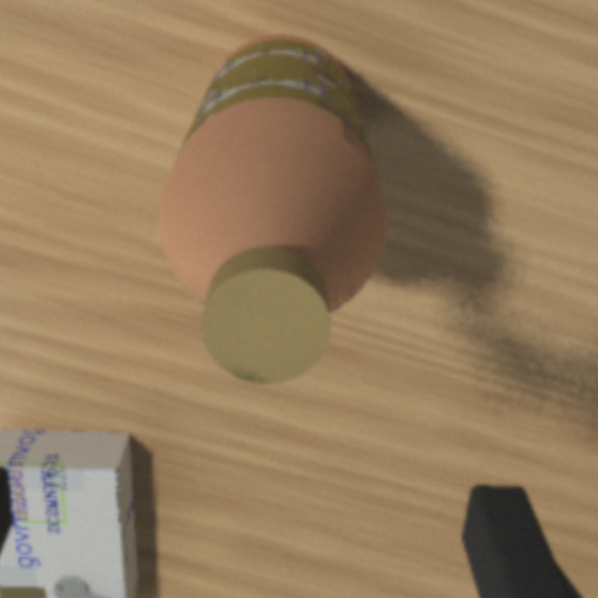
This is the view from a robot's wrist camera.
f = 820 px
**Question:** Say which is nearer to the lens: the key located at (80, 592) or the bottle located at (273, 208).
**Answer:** the bottle

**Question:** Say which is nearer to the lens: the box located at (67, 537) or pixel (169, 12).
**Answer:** pixel (169, 12)

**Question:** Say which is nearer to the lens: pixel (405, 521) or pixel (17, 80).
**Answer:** pixel (17, 80)

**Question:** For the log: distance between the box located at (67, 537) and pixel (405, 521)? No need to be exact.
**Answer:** about 7 in

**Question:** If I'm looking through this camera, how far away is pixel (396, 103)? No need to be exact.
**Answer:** about 15 in

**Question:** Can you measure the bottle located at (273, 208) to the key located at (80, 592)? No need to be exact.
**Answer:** about 13 in

